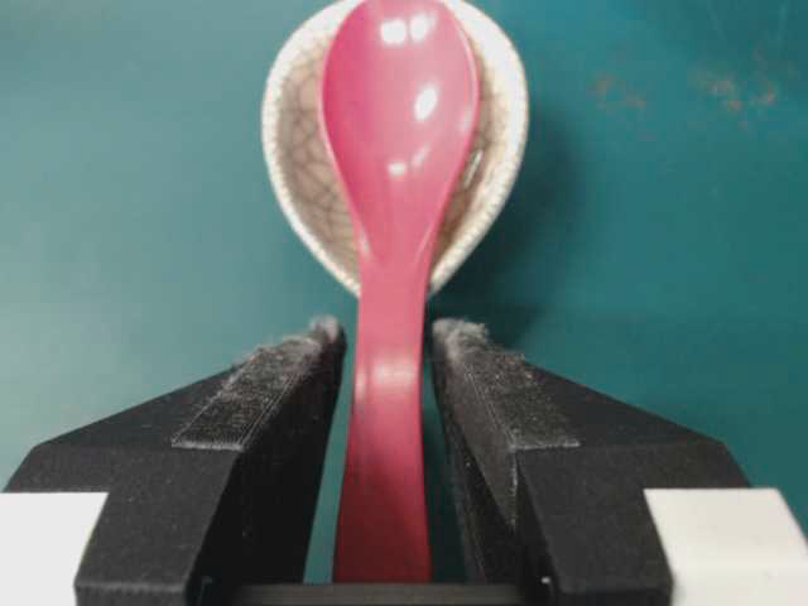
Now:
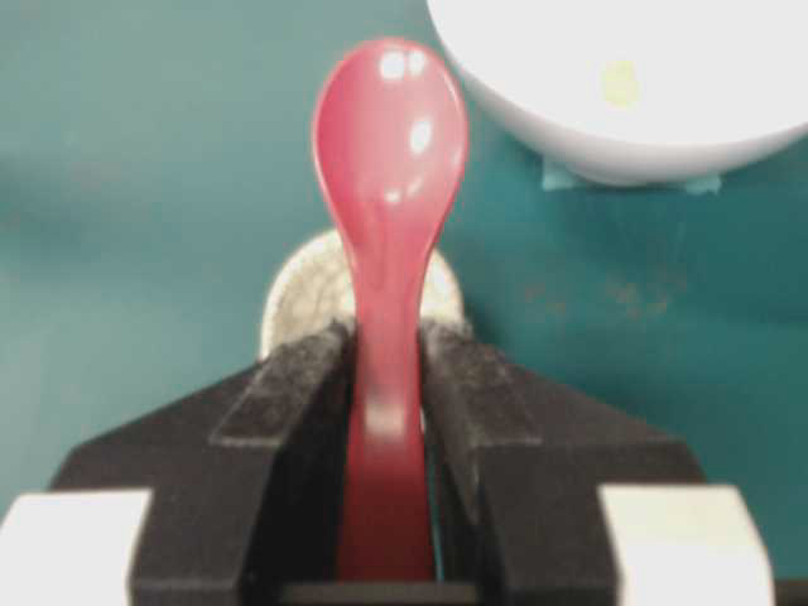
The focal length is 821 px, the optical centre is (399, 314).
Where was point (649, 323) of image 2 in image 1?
[755, 117]
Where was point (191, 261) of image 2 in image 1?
[173, 65]
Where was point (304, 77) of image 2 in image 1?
out of view
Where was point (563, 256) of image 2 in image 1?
[640, 44]
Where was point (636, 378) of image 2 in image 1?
[744, 179]
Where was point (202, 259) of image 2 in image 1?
[188, 62]
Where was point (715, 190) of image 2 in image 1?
out of view
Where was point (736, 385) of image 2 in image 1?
out of view
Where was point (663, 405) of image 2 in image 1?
[781, 210]
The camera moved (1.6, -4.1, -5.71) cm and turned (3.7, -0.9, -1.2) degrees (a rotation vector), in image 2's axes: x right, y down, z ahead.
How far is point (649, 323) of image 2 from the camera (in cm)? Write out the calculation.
Match in image 1: (755, 117)
Lens distortion: small
With the camera's turn undone = (755, 117) rotated by (-3.7, 0.9, 1.2) degrees = (769, 179)
Shift in y = 179 − 323 = -144 px
Pixels from centre = 179 − 314 = -135 px
Depth = (focal length × move down − pixels from centre × move ahead) ÷ shift = (821 × (-4.1) − (-135) × (-5.71)) ÷ (-144) = (-3366.1 − 770.85) ÷ (-144) = -4136.95 ÷ (-144) = 28.7 cm
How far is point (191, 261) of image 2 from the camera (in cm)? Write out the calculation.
Match in image 1: (173, 65)
Lens distortion: small
With the camera's turn undone = (173, 65) rotated by (-3.7, 0.9, 1.2) degrees = (195, 118)
Shift in y = 118 − 261 = -143 px
Pixels from centre = 118 − 314 = -196 px
Depth = (focal length × move down − pixels from centre × move ahead) ÷ shift = (821 × (-4.1) − (-196) × (-5.71)) ÷ (-143) = (-3366.1 − 1119.16) ÷ (-143) = -4485.26 ÷ (-143) = 31.4 cm
